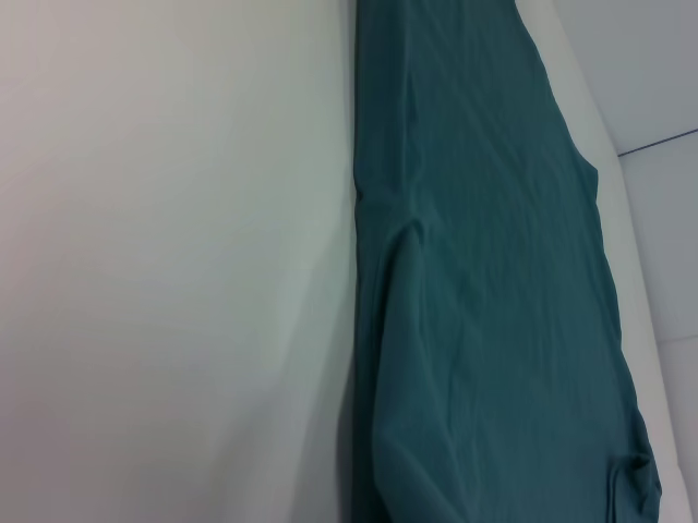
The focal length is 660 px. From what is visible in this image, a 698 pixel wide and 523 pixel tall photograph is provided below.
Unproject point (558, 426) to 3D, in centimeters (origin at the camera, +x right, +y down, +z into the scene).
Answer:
(13.7, 10.2, 42.4)

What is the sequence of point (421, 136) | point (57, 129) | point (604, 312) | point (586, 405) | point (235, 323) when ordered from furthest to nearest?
point (604, 312), point (586, 405), point (421, 136), point (235, 323), point (57, 129)

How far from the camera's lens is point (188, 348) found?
16.5 cm

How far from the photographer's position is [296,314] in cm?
21.0

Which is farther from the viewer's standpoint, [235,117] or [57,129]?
[235,117]

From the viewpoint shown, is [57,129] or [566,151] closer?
[57,129]

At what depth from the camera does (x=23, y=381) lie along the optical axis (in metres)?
0.126

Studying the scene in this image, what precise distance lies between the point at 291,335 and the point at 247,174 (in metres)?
0.052

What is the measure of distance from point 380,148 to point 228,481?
16.2cm

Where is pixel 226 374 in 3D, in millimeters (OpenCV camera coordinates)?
(-30, 29, 175)

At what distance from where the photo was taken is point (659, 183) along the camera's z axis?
1.135 metres

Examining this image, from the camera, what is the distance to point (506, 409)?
0.347 metres

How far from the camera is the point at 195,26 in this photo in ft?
0.670

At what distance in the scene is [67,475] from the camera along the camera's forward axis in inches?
5.07

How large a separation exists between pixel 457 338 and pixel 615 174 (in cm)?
88.9

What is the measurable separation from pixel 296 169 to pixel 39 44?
99mm

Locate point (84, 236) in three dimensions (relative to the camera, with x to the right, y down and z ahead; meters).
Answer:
(-0.057, -0.006, 0.147)

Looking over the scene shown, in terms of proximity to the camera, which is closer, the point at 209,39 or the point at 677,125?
the point at 209,39

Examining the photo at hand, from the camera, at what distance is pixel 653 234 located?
3.608 ft

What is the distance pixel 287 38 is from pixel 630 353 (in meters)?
0.645

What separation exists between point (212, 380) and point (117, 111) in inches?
2.81

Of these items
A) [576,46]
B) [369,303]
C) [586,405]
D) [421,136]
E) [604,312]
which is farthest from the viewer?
[576,46]

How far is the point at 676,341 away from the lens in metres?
1.001
